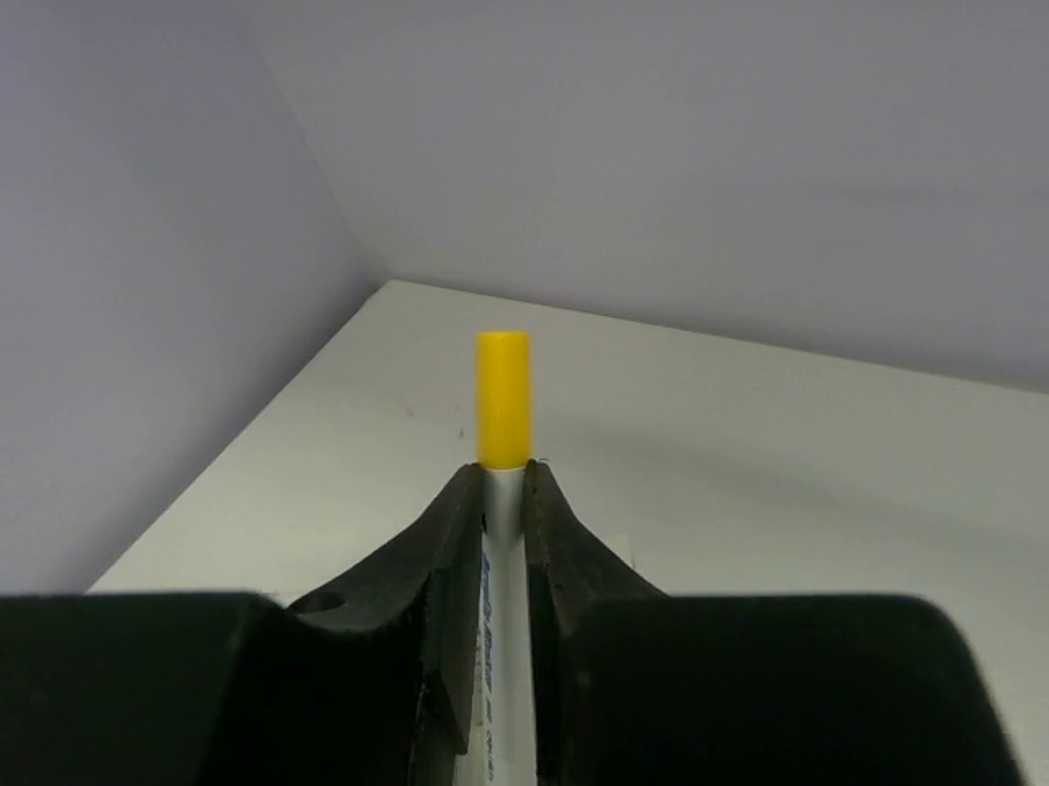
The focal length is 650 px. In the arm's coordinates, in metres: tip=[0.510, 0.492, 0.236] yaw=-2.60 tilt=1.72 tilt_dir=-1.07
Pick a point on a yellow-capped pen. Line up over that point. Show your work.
Yellow-capped pen: at (504, 375)
Spot straight below the gripper: (505, 481)
Gap right in the image ≈ 0.007 m
Gap up in the image ≈ 0.009 m
Image right, in the arm's axes = (cos(yaw), sin(yaw)) = (cos(-2.60), sin(-2.60)) = (-0.857, -0.516)
Image up, in the arm's axes = (-sin(yaw), cos(yaw)) = (0.516, -0.857)
Move = gap right * image right + gap up * image up = 0.007 * (-0.857, -0.516) + 0.009 * (0.516, -0.857) = (-0.001, -0.011) m
Target = tip + move = (0.510, 0.492) + (-0.001, -0.011) = (0.509, 0.481) m
Distance to move = sqrt((-0.001)^2 + (-0.011)^2) = 0.011 m
Already lined up (within 0.02 m)? 0.011 < 0.02, so yes
